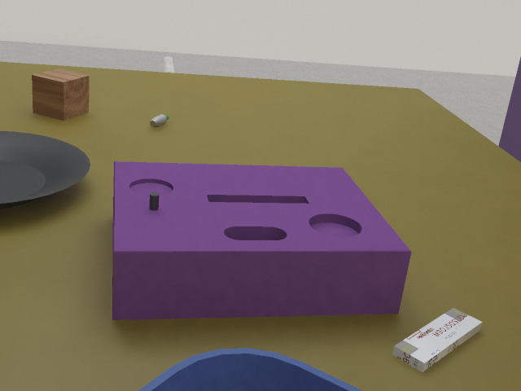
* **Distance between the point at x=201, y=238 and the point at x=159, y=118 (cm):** 36.1 cm
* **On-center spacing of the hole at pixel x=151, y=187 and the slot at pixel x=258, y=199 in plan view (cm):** 7.5 cm
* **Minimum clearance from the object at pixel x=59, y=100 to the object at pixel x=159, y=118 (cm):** 7.9 cm
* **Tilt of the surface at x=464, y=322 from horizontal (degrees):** 0°
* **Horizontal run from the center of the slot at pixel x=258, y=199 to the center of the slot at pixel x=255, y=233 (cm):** 5.5 cm
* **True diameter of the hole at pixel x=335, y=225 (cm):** 3.5 cm
